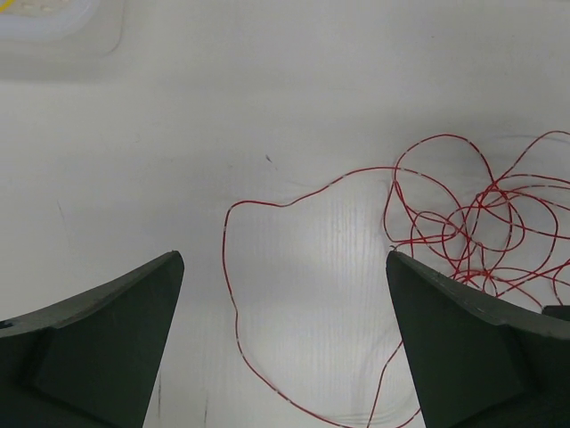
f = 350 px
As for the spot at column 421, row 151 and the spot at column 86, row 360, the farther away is the spot at column 421, row 151.
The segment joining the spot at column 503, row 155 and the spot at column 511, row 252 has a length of 8.8 cm.
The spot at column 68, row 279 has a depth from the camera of 30.8 cm.
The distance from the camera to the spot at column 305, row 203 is 30.7 cm.
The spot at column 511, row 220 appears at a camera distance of 30.4 cm.
